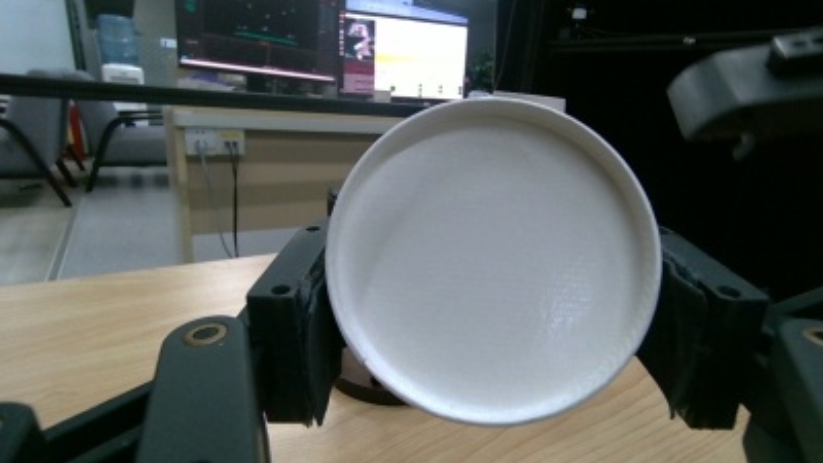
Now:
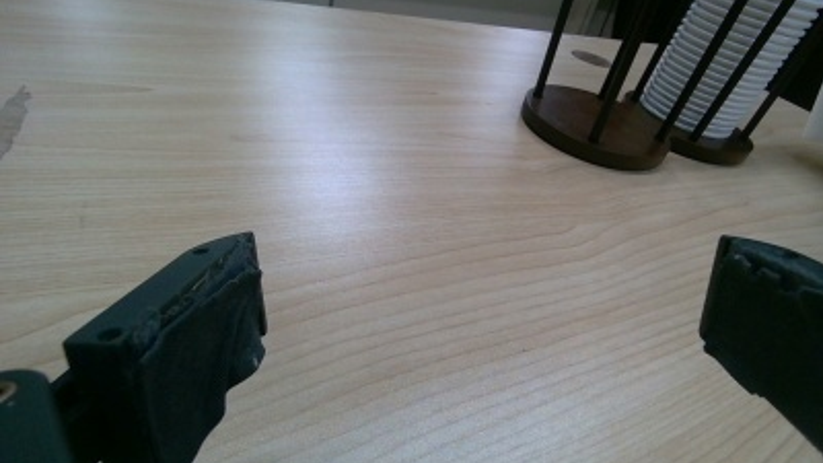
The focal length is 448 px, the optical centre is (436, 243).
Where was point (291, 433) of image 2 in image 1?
out of view
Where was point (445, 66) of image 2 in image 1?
hidden
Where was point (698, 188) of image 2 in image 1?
hidden
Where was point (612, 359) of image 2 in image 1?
out of view
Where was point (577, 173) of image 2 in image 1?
[357, 424]
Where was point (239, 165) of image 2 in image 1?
out of view
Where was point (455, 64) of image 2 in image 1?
hidden
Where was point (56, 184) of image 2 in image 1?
out of view
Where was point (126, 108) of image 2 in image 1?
out of view
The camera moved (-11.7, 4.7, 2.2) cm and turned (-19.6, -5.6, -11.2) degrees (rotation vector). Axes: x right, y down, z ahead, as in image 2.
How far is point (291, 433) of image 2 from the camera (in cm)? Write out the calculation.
Same point in image 1: out of view, so can't triangulate
Depth: about 11.9 cm
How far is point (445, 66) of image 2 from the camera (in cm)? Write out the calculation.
Same point in image 1: hidden, so can't triangulate
Depth: about 36.8 cm
